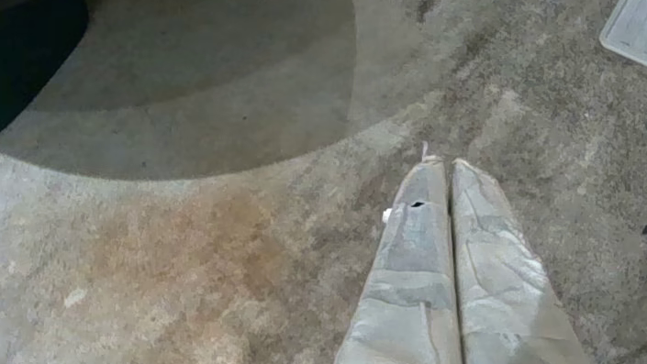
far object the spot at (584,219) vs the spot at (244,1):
spot at (244,1)
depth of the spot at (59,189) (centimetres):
78
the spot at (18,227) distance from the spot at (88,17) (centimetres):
31
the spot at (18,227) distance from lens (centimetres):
77
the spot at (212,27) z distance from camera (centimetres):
86
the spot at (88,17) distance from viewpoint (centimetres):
88
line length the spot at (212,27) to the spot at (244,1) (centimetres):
6
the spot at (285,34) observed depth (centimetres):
83
